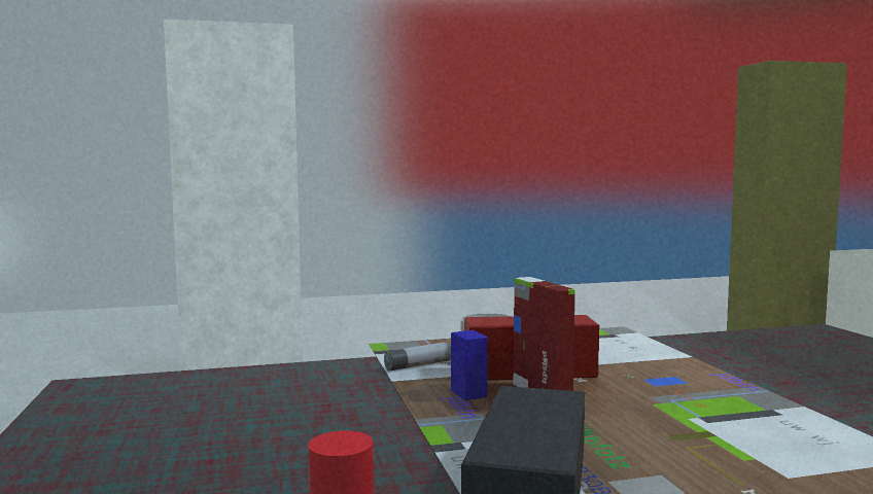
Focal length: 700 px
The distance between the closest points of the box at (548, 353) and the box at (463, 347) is 35 mm.
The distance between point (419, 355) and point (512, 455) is 305 mm.
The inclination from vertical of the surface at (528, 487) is 0 degrees.
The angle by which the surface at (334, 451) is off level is 1 degree.
